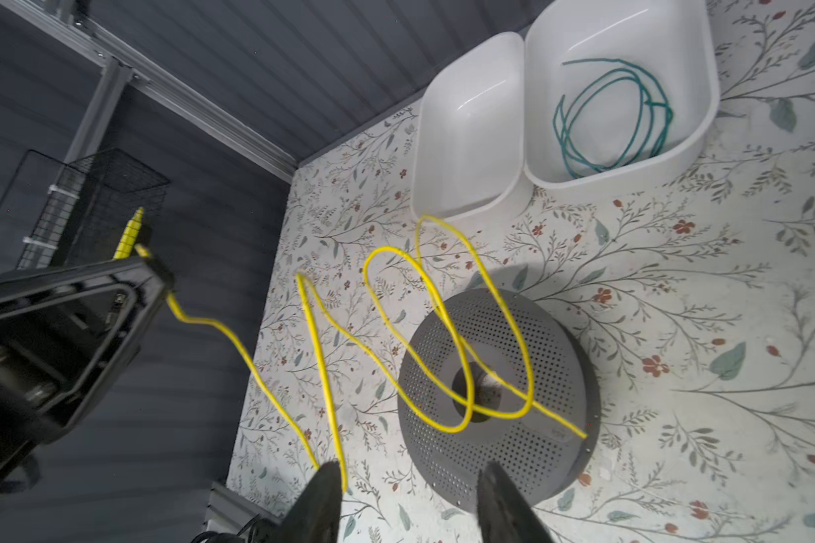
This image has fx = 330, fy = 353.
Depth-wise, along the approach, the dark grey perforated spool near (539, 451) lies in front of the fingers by 130 millimetres.
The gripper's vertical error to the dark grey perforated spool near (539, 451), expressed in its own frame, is 151 millimetres down.
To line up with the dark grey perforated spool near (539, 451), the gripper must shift right.
